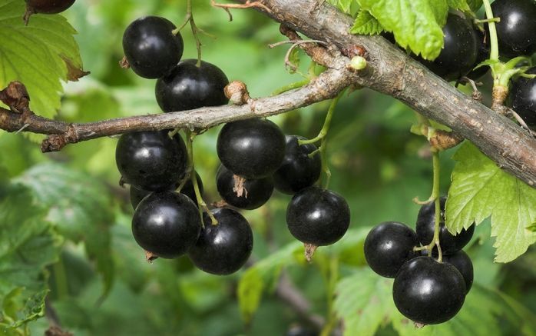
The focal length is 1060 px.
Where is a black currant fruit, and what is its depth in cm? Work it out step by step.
Position in the image: (428, 291)
Edge pixels: (393, 284), (464, 297)
Size in pixels = √((464 − 393)² + (297 − 284)²) = 72 px
True size ≈ 1.1 cm
Distance from the camera = focal length × true size / size in pixels = 1060 × 1.1 / 72 = 16.2 cm
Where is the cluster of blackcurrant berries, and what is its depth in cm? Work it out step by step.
Position in the image: (236, 173)
Edge pixels: (123, 37), (314, 247)
Size in pixels = √((314 − 123)² + (247 − 37)²) = 284 px
True size ≈ 4.3 cm
Distance from the camera = focal length × true size / size in pixels = 1060 × 4.3 / 284 = 16.0 cm
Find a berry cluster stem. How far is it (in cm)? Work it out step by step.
Position in the image: (324, 138)
Edge pixels: (324, 187), (342, 91)
Size in pixels = √((342 − 324)² + (187 − 91)²) = 98 px
True size ≈ 1.5 cm
Distance from the camera = focal length × true size / size in pixels = 1060 × 1.5 / 98 = 16.2 cm
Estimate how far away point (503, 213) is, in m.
0.167
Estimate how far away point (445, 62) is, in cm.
15.7
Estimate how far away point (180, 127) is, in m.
0.151
